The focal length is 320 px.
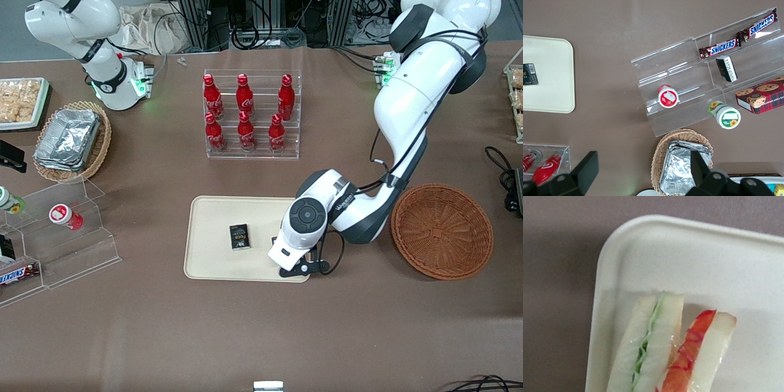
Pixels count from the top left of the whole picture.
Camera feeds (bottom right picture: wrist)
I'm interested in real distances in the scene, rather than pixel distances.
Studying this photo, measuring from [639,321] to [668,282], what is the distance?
0.042 meters

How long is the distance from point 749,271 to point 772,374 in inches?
2.72

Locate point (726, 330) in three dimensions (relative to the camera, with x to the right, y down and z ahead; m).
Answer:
(0.038, 0.019, 0.164)

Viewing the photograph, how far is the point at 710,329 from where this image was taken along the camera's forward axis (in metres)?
0.162

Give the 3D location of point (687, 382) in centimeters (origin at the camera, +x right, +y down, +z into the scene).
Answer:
(1.5, 3.9, 14.2)

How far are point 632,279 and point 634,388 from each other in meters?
0.075

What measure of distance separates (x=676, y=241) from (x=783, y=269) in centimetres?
6.7

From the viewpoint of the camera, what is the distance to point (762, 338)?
0.196m

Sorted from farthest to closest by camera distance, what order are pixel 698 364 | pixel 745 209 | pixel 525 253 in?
pixel 525 253, pixel 745 209, pixel 698 364

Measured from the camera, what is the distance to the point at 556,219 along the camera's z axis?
0.661 ft

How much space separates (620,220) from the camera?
197mm

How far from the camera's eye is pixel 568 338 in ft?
0.703

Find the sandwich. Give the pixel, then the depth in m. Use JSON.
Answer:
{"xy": [664, 370], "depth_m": 0.143}

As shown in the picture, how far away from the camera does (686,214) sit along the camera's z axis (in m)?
0.192

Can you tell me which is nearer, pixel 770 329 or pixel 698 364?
pixel 698 364

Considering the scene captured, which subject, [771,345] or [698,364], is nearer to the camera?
[698,364]

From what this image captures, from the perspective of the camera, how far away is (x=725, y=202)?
188mm

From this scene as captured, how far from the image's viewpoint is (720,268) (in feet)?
0.630
